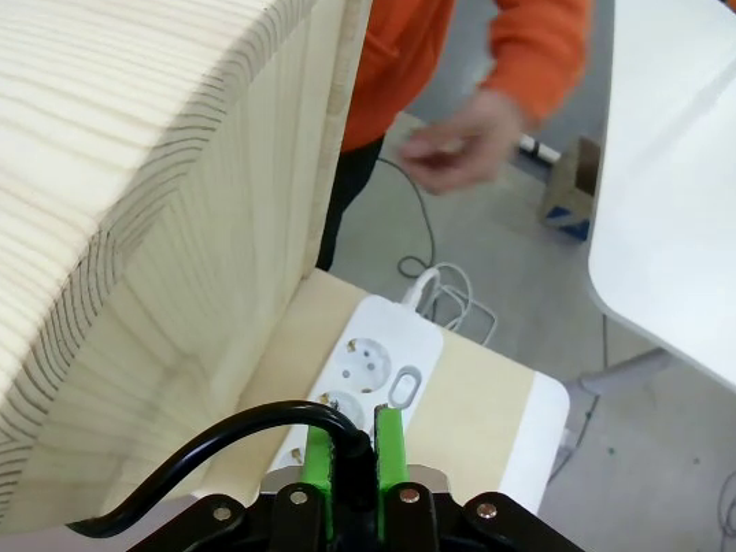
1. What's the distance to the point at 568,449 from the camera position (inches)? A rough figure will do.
Close to 52 in.
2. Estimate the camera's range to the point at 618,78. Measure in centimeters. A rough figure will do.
The point at 618,78 sits about 69 cm away.
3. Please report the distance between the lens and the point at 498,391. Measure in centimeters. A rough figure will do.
Estimated at 38 cm.
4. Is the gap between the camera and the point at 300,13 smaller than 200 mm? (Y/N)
Y
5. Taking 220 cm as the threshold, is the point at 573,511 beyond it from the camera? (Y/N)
N
